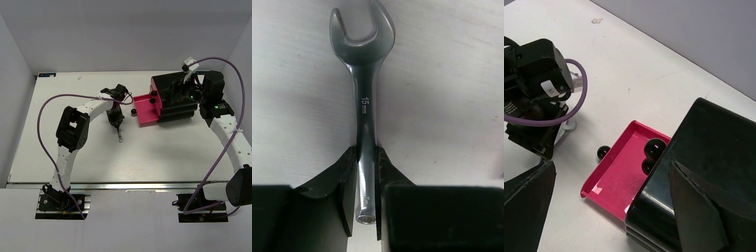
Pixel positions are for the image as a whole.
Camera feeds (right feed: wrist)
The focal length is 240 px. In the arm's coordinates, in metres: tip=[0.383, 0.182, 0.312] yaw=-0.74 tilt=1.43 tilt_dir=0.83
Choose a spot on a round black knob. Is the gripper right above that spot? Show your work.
Round black knob: at (604, 151)
Spot straight below the gripper: (621, 239)
Error right in the picture ≈ -0.033 m
Error up in the picture ≈ 0.147 m
Picture right, in the arm's axes = (cos(yaw), sin(yaw)) = (cos(-0.74), sin(-0.74)) = (0.738, -0.674)
Picture up, in the arm's axes = (-sin(yaw), cos(yaw)) = (0.674, 0.738)
Move = error right × picture right + error up × picture up = -0.033 × (0.738, -0.674) + 0.147 × (0.674, 0.738) = (0.075, 0.131) m
Target = tip + move = (0.383, 0.182) + (0.075, 0.131) = (0.458, 0.313) m
Length of the move = √(0.075² + 0.131²) = 0.151 m
Lined up (within 0.02 m)? 0.151 ≥ 0.02, so no
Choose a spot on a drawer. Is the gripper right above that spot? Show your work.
Drawer: at (624, 170)
Spot straight below the gripper: (621, 239)
Error right in the picture ≈ 0.006 m
Error up in the picture ≈ 0.119 m
Picture right, in the arm's axes = (cos(yaw), sin(yaw)) = (cos(-0.74), sin(-0.74)) = (0.738, -0.674)
Picture up, in the arm's axes = (-sin(yaw), cos(yaw)) = (0.674, 0.738)
Move = error right × picture right + error up × picture up = 0.006 × (0.738, -0.674) + 0.119 × (0.674, 0.738) = (0.085, 0.084) m
Target = tip + move = (0.383, 0.182) + (0.085, 0.084) = (0.468, 0.266) m
Length of the move = √(0.085² + 0.084²) = 0.120 m
Lined up (within 0.02 m)? 0.120 ≥ 0.02, so no
